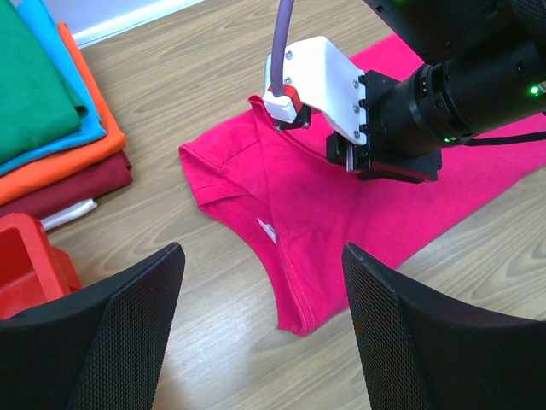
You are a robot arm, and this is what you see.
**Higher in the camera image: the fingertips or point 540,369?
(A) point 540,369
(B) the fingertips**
(B)

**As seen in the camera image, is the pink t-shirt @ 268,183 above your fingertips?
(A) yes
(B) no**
(A)

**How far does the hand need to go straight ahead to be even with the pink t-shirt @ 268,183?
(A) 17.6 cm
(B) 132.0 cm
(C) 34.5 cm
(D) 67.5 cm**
(A)

